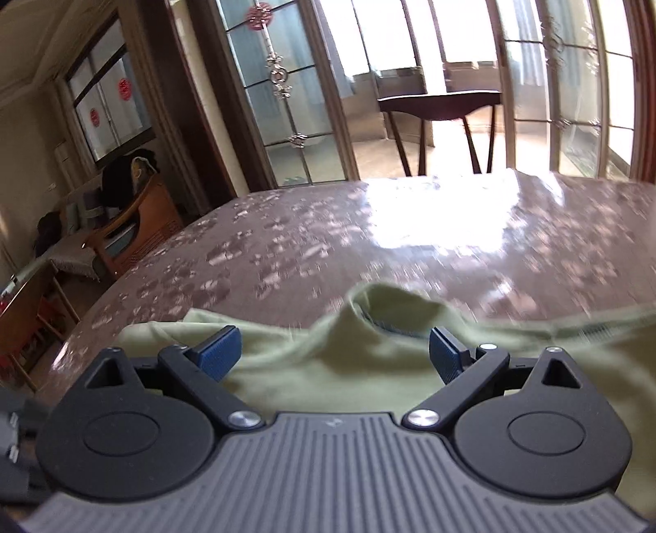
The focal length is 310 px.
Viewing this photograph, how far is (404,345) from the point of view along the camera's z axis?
23.1cm

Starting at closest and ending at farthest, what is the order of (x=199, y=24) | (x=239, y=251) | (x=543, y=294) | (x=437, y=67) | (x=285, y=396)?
(x=285, y=396)
(x=543, y=294)
(x=239, y=251)
(x=199, y=24)
(x=437, y=67)

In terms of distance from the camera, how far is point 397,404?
0.630ft

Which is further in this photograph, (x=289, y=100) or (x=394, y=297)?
(x=289, y=100)

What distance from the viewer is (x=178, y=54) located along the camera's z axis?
1.809 m

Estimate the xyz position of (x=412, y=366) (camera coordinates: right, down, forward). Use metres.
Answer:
(0.060, 0.081, 0.219)

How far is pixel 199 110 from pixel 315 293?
2375 millimetres

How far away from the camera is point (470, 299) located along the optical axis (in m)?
0.290

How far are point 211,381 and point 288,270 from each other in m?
0.348

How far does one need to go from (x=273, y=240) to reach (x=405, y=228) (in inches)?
8.50

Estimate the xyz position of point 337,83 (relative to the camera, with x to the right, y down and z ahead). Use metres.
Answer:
(0.025, -1.335, 2.026)

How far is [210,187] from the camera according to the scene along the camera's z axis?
2.524 metres

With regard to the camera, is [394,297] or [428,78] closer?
[394,297]

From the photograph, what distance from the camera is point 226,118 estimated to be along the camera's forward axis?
2317 mm

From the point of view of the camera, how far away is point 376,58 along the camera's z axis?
2725 mm

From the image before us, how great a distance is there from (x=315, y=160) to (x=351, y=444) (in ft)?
8.496

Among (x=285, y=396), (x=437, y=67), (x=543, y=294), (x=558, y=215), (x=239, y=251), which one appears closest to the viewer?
(x=285, y=396)

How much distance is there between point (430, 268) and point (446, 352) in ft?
0.832

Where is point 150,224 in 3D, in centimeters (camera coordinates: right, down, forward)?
(-150.5, -30.1, 218.0)

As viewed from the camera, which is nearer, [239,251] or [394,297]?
[394,297]

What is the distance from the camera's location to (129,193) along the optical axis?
2097 millimetres

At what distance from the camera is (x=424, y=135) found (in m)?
1.116

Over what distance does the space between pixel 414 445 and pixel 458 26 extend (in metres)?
3.386
